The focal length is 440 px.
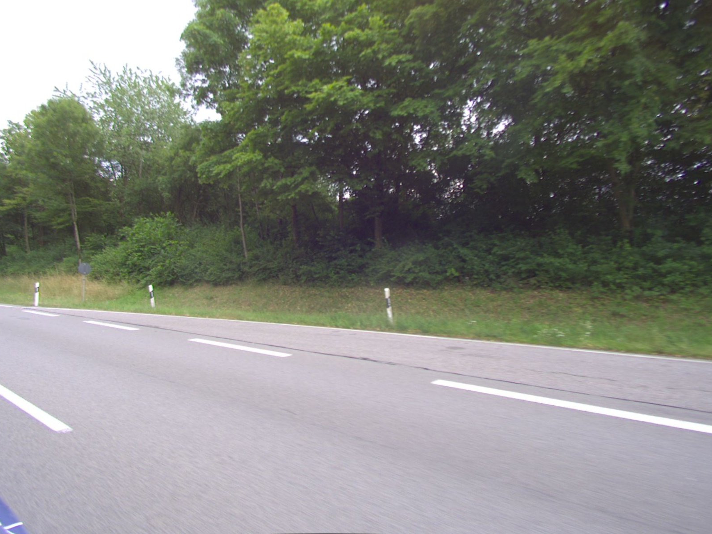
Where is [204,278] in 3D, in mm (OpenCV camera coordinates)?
(-7561, 555, 21719)

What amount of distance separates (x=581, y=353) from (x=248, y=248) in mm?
16742

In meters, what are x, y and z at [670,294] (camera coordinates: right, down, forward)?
(8.29, 0.70, 12.27)

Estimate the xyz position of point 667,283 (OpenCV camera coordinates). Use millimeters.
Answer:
(8354, 439, 12469)

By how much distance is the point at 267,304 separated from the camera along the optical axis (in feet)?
59.4

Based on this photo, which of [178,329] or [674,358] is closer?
[674,358]

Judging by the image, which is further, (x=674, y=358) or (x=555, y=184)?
(x=555, y=184)

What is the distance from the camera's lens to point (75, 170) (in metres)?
31.4

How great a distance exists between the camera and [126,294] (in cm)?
2406

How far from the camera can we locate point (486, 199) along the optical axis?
19.1 metres

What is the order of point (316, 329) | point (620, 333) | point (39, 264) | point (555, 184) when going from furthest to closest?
point (39, 264)
point (555, 184)
point (316, 329)
point (620, 333)

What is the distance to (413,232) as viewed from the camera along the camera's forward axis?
20.1 meters

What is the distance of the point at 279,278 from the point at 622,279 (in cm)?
1297

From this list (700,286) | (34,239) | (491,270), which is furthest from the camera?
(34,239)

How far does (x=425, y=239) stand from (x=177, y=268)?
43.4ft

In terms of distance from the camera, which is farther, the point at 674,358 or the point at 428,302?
the point at 428,302

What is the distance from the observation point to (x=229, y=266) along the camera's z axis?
21.3m

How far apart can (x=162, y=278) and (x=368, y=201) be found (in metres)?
12.5

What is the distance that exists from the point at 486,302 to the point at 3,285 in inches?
1554

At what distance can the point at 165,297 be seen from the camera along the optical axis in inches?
872

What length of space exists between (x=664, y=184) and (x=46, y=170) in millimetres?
38811

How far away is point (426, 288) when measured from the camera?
53.3 ft

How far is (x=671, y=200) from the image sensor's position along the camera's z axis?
15.3m
